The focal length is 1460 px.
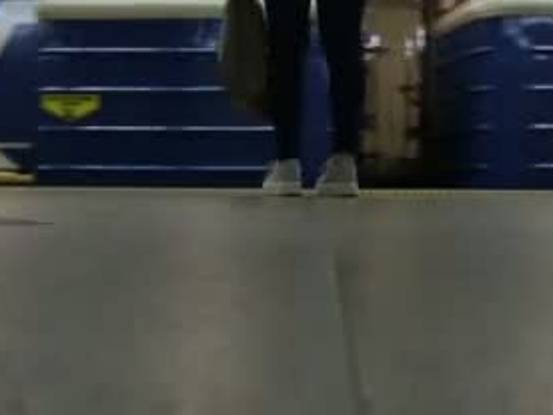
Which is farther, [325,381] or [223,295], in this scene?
[223,295]

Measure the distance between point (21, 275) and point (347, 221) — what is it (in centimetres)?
138

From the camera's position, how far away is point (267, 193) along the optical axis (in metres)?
4.66

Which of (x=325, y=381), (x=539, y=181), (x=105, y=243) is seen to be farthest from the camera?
(x=539, y=181)

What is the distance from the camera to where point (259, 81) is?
15.6 feet

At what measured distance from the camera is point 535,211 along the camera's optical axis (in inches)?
153

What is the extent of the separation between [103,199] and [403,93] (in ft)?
14.4

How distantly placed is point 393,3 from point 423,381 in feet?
27.1

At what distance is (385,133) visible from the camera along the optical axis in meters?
8.54

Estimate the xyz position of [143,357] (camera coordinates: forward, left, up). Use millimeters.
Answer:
(1597, 145, -163)

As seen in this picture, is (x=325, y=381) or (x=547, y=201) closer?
(x=325, y=381)

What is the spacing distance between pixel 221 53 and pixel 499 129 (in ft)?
4.91

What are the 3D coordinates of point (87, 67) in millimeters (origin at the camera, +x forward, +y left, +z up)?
(6079, 786, 583)

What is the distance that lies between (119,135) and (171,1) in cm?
60

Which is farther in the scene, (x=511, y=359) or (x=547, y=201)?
(x=547, y=201)

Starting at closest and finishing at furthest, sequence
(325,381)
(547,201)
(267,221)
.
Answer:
1. (325,381)
2. (267,221)
3. (547,201)

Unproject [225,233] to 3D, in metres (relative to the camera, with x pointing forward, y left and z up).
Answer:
(3.05, 0.11, -0.05)

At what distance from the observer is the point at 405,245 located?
2.87m

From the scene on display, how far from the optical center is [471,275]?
233 centimetres

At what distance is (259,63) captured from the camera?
478 centimetres

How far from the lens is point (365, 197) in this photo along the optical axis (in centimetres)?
463

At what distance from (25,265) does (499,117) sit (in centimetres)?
370

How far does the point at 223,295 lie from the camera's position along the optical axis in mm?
2063
